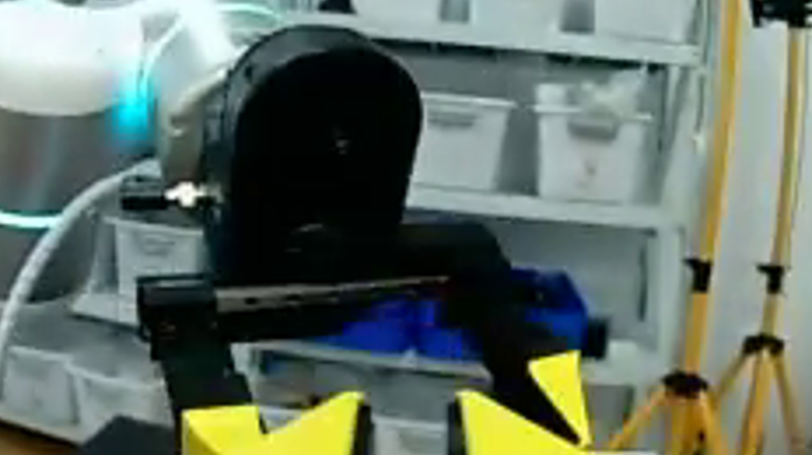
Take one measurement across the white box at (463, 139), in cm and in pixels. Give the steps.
Real size ≈ 24.0 cm
Edge pixels: (458, 188), (468, 94)
Size in pixels = sqrt((468 - 458)^2 + (188 - 94)^2) = 95 px
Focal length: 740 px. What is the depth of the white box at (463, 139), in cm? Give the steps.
Depth = focal length * real size / size in pixels = 740 * 24.0 / 95 = 186.9 cm
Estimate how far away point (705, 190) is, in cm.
173.4
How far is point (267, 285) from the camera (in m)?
0.25
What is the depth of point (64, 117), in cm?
33.6
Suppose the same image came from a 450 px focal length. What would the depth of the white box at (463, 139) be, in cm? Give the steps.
Depth = focal length * real size / size in pixels = 450 * 24.0 / 95 = 113.7 cm
